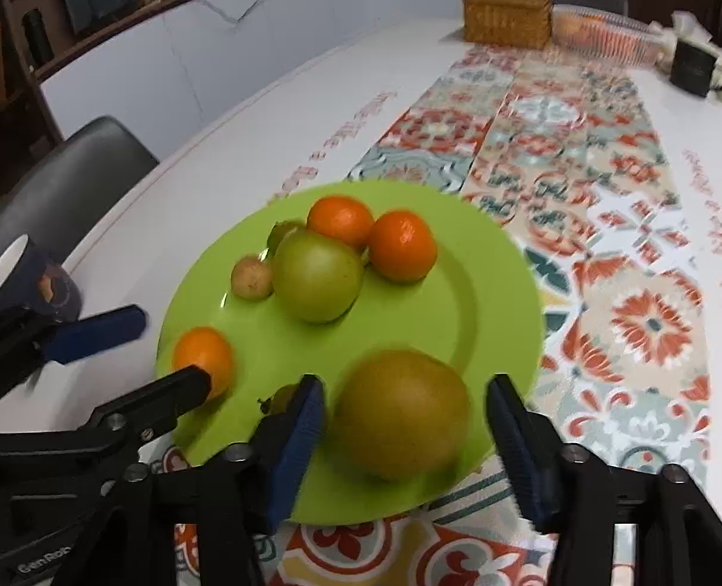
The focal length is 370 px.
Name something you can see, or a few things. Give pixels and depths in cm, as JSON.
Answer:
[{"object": "large yellow-green fruit", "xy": [403, 414], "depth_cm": 9.6}]

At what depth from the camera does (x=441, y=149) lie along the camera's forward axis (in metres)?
0.307

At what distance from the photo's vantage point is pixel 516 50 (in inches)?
20.04

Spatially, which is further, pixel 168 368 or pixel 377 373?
pixel 168 368

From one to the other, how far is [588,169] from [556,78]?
258 mm

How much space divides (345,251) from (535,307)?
99 millimetres

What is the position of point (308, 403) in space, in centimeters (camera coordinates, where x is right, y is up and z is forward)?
(-1.6, -3.2, 10.3)

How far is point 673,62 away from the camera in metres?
0.371

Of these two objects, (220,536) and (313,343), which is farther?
(313,343)

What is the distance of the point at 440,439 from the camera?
9.8 centimetres

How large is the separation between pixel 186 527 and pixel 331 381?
11.5cm

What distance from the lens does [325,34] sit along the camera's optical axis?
4.006 ft

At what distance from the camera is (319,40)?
47.63 inches

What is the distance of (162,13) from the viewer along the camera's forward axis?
65.6 centimetres

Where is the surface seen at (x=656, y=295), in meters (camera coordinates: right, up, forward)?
(0.183, -0.003, 0.174)

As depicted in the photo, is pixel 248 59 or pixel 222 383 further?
pixel 248 59

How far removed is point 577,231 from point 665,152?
0.205 meters

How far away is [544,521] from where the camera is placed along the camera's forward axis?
0.059 meters
